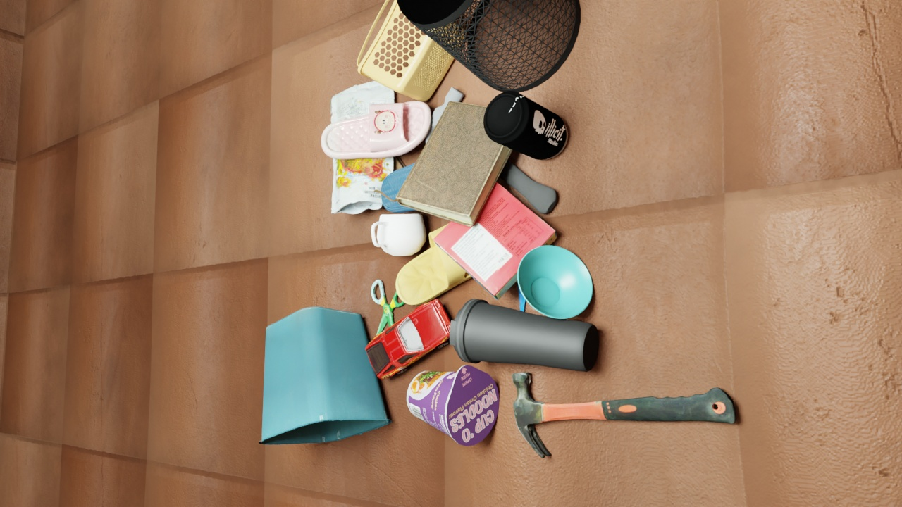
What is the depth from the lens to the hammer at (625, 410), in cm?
95.0
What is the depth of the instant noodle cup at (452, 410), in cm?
108.5
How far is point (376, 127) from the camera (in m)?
1.181
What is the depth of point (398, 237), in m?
1.137
